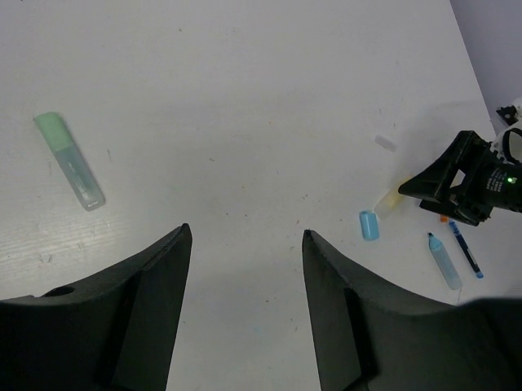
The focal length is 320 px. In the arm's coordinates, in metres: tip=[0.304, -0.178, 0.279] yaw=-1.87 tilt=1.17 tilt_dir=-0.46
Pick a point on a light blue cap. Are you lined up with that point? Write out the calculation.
Light blue cap: pixel (367, 216)
Where the gripper would land if lowered straight down: (176, 262)
Gap right in the image ≈ 0.276 m
Gap up in the image ≈ 0.078 m
Image right, in the arm's axes = (cos(yaw), sin(yaw)) = (cos(-1.87), sin(-1.87)) = (-0.295, -0.956)
Image up, in the arm's axes = (-sin(yaw), cos(yaw)) = (0.956, -0.295)
Move = gap right × image right + gap up × image up = 0.276 × (-0.295, -0.956) + 0.078 × (0.956, -0.295) = (-0.007, -0.287) m
Goal = tip + move = (0.304, -0.178) + (-0.007, -0.287) = (0.297, -0.465) m
Length of the move = √((-0.007)² + (-0.287)²) = 0.287 m
Lined up (within 0.02 m)? 0.287 ≥ 0.02, so no
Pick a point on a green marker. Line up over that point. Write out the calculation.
Green marker: pixel (51, 125)
Where the gripper would land if lowered straight down: (176, 262)
Gap right in the image ≈ -0.151 m
Gap up in the image ≈ 0.143 m
Image right, in the arm's axes = (cos(yaw), sin(yaw)) = (cos(-1.87), sin(-1.87)) = (-0.295, -0.956)
Image up, in the arm's axes = (-sin(yaw), cos(yaw)) = (0.956, -0.295)
Move = gap right × image right + gap up × image up = -0.151 × (-0.295, -0.956) + 0.143 × (0.956, -0.295) = (0.181, 0.102) m
Goal = tip + move = (0.304, -0.178) + (0.181, 0.102) = (0.485, -0.076) m
Length of the move = √(0.181² + 0.102²) = 0.208 m
Lined up to begin with (within 0.02 m)? 0.208 ≥ 0.02, so no
